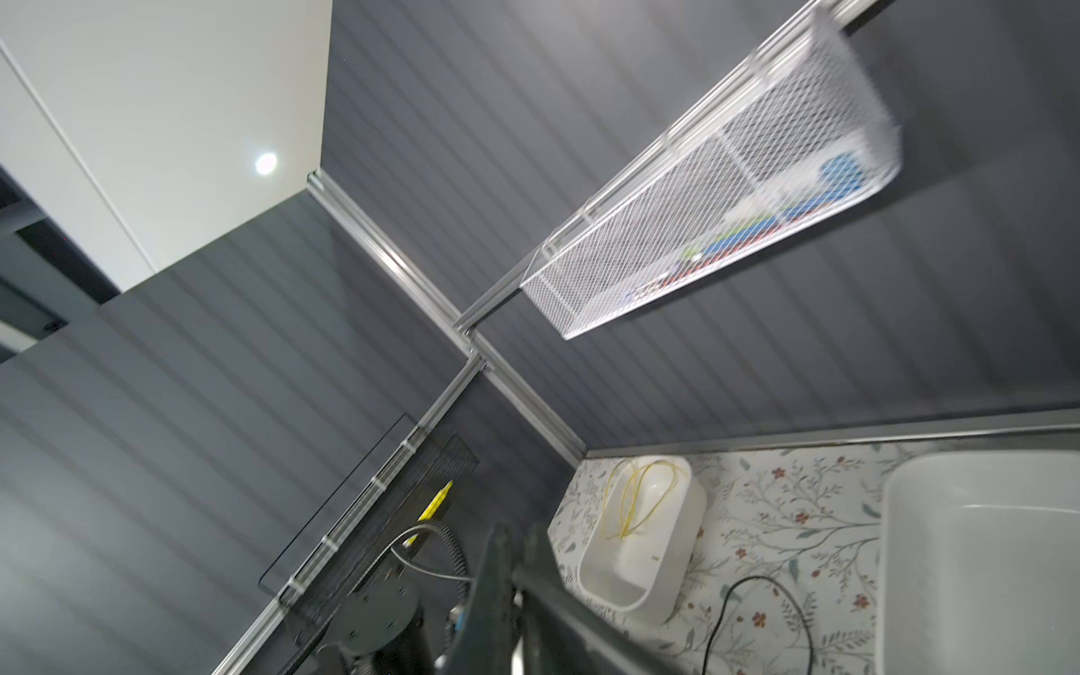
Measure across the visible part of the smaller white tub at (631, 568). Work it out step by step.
True span ~ 16.5 cm
Edge pixels: (598, 520), (691, 550)
Apparent span = sqrt((691 - 598)**2 + (550 - 520)**2) = 98 px
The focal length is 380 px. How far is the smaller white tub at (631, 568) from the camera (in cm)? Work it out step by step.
Distance from the camera = focal length * true span / apparent span = 380 * 16.5 / 98 = 64.0 cm
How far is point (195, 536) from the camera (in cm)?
63.8
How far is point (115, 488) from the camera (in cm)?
60.6
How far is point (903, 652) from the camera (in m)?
0.32
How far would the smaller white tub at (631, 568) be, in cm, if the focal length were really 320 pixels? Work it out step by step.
Distance from the camera = focal length * true span / apparent span = 320 * 16.5 / 98 = 53.9 cm
